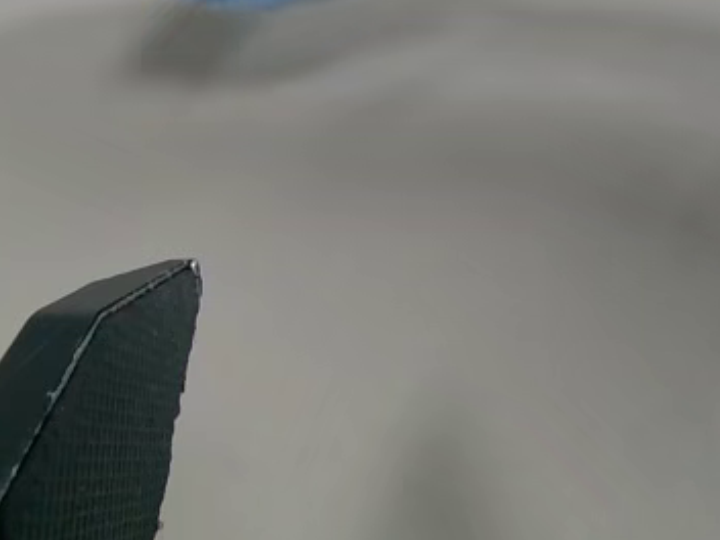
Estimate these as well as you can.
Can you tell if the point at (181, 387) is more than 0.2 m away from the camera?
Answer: No.
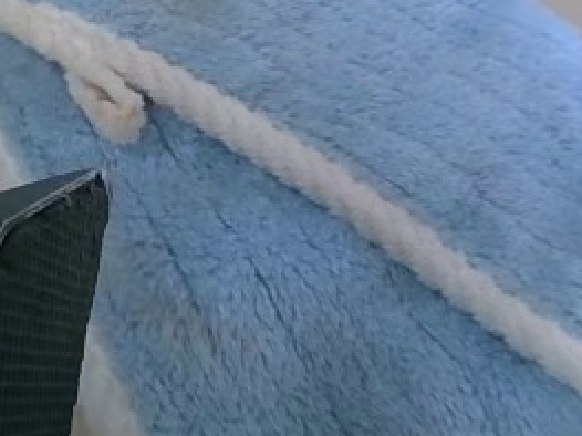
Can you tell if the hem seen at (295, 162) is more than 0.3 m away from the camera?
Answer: No.
